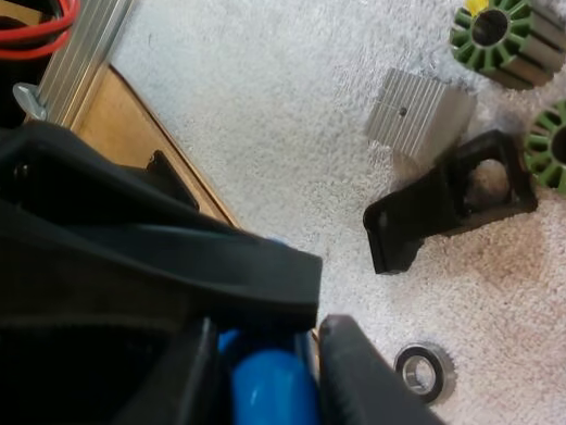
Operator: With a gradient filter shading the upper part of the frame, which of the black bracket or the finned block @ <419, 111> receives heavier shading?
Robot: The finned block
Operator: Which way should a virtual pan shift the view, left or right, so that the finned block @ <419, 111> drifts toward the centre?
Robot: Right
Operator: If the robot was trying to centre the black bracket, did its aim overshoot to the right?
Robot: No
